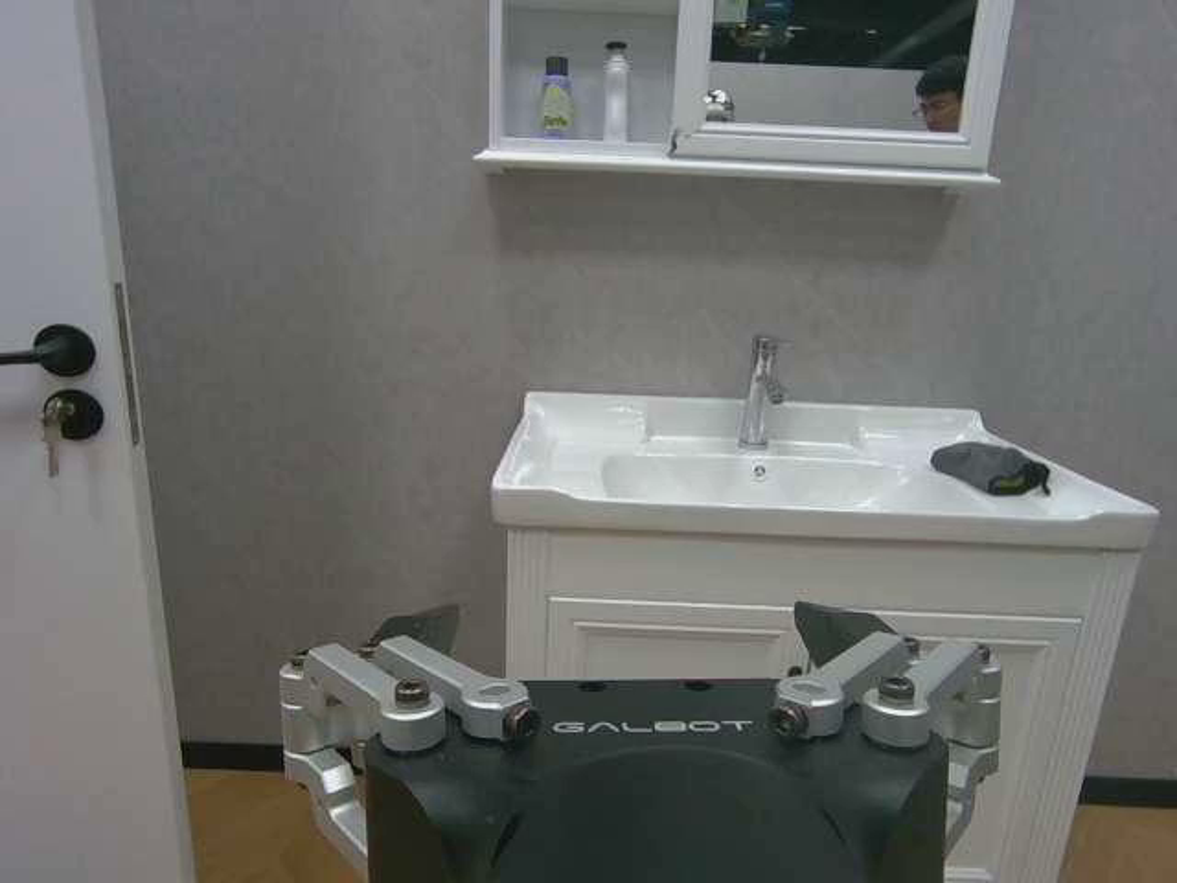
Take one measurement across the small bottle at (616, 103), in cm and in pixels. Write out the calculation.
True size ~ 14.7 cm
Edge pixels: (615, 142), (618, 41)
Size in pixels = sqrt((618 - 615)**2 + (142 - 41)**2) = 101 px
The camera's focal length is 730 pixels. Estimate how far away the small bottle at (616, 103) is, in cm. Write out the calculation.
Distance = focal length * true size / size in pixels = 730 * 14.7 / 101 = 106.2 cm
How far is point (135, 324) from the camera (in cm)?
118.1
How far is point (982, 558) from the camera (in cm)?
85.2
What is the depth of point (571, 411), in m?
1.231
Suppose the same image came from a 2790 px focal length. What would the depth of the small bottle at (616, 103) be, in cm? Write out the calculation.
Distance = focal length * true size / size in pixels = 2790 * 14.7 / 101 = 406.1 cm
